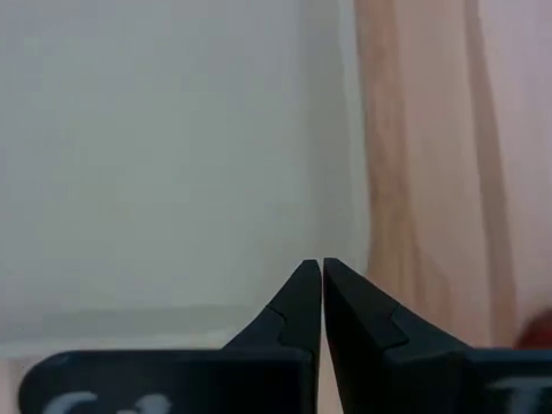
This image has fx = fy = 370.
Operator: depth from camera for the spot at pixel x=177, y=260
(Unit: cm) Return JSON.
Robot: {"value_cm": 23.9}
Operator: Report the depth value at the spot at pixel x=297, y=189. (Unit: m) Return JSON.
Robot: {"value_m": 0.238}
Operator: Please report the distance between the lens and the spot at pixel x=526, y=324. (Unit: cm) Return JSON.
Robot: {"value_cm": 22.9}
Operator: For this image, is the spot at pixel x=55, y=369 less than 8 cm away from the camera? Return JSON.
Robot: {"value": true}
